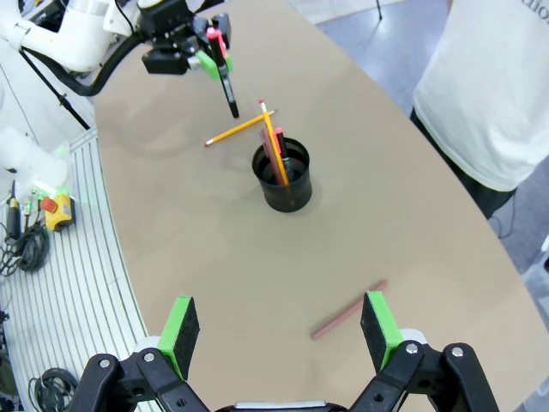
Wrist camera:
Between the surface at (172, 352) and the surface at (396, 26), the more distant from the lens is the surface at (396, 26).
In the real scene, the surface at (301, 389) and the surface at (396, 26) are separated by 98in, point to point.
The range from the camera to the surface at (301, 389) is 16in.
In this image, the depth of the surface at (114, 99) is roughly 28in.
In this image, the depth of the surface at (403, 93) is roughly 68in.
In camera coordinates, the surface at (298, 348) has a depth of 17in.
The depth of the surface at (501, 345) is 15in.
